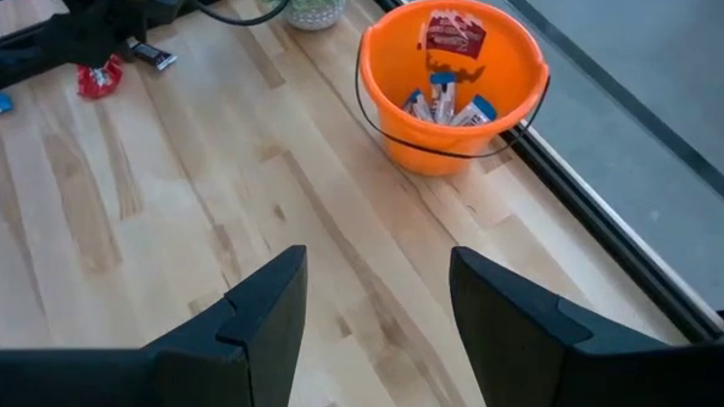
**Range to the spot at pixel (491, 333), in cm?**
8.4 cm

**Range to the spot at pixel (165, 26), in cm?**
57.2 cm

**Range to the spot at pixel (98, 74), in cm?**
51.4 cm

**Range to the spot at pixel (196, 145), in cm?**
48.2 cm

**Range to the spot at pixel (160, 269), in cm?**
41.6 cm

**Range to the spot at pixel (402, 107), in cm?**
46.8 cm

